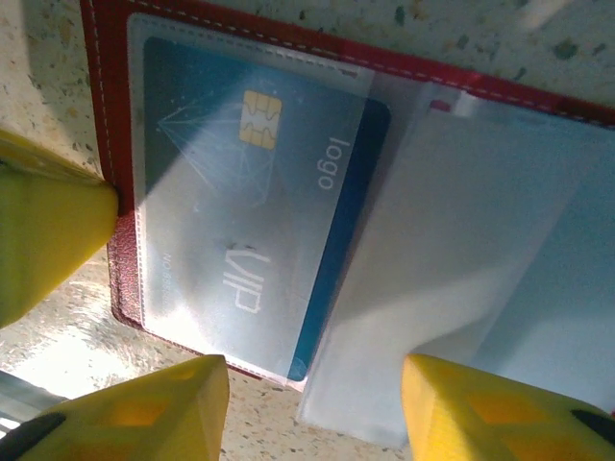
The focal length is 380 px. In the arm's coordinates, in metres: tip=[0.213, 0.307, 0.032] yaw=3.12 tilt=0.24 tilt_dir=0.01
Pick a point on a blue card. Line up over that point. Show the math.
Blue card: pixel (250, 221)
Where the gripper would land: (326, 333)
Offset right in the image ~ -0.020 m
Offset up in the image ~ 0.034 m
Image right, in the arm's axes = (cos(yaw), sin(yaw)) = (cos(3.12), sin(3.12)) = (-1.000, 0.022)
Image up, in the arm's axes = (-sin(yaw), cos(yaw)) = (-0.022, -1.000)
Move = offset right * image right + offset up * image up = -0.020 * (-1.000, 0.022) + 0.034 * (-0.022, -1.000) = (0.019, -0.034) m
Goal = tip + move = (0.213, 0.307) + (0.019, -0.034) = (0.232, 0.273) m
Distance to move = sqrt(0.019**2 + (-0.034)**2) = 0.039 m
Lined up before moving (within 0.02 m)? 0.039 >= 0.02, so no
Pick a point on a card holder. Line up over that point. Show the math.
Card holder: pixel (116, 120)
Where the gripper would land: (326, 333)
Offset right in the image ~ -0.055 m
Offset up in the image ~ 0.057 m
Image right, in the arm's axes = (cos(yaw), sin(yaw)) = (cos(3.12), sin(3.12)) = (-1.000, 0.022)
Image up, in the arm's axes = (-sin(yaw), cos(yaw)) = (-0.022, -1.000)
Move = offset right * image right + offset up * image up = -0.055 * (-1.000, 0.022) + 0.057 * (-0.022, -1.000) = (0.054, -0.058) m
Goal = tip + move = (0.213, 0.307) + (0.054, -0.058) = (0.267, 0.249) m
Distance to move = sqrt(0.054**2 + (-0.058)**2) = 0.079 m
Lined up before moving (within 0.02 m)? 0.079 >= 0.02, so no
